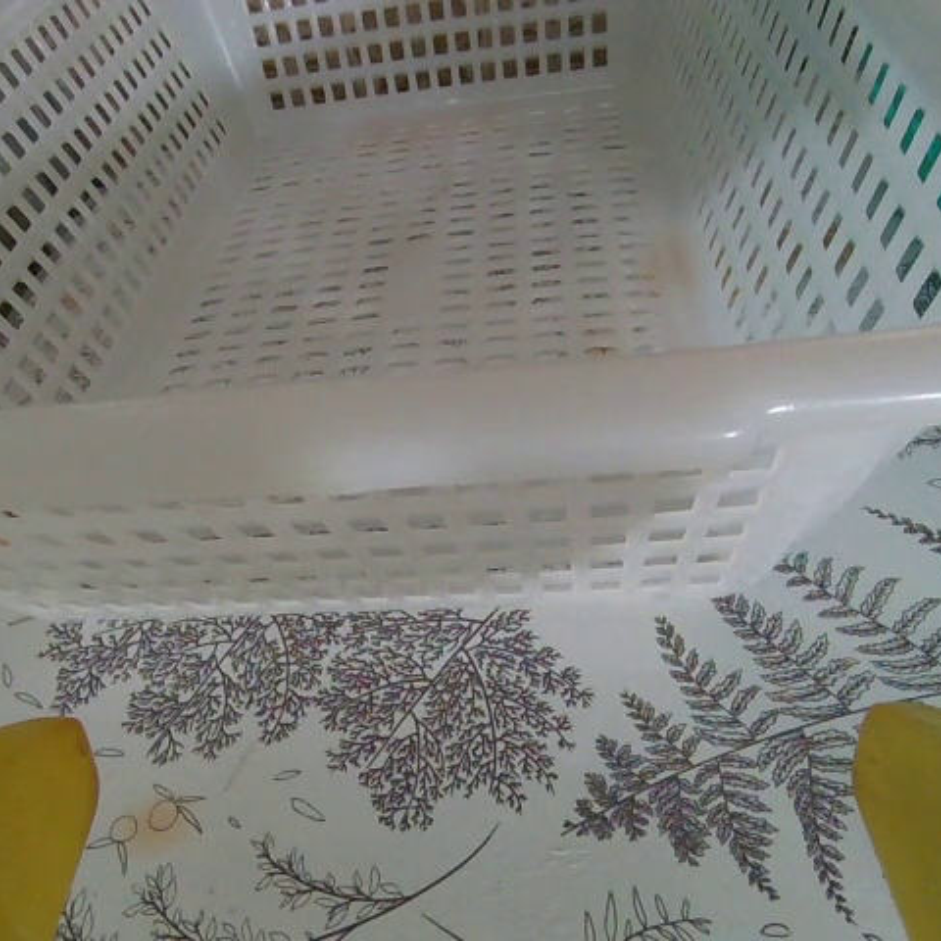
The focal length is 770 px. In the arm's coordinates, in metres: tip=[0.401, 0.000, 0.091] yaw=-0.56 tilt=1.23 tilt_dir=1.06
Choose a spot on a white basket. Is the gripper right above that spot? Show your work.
White basket: at (414, 461)
Spot straight below the gripper: (524, 915)
Offset right in the image: about -0.003 m
Offset up in the image: about 0.022 m
Image right, in the arm's axes = (cos(yaw), sin(yaw)) = (cos(-0.56), sin(-0.56)) = (0.847, -0.531)
Image up, in the arm's axes = (-sin(yaw), cos(yaw)) = (0.531, 0.847)
Move = offset right * image right + offset up * image up = -0.003 * (0.847, -0.531) + 0.022 * (0.531, 0.847) = (0.009, 0.020) m
Goal = tip + move = (0.401, 0.000) + (0.009, 0.020) = (0.410, 0.020) m
Length of the move = sqrt(0.009^2 + 0.020^2) = 0.022 m
Lined up (within 0.02 m)? 0.022 >= 0.02, so no
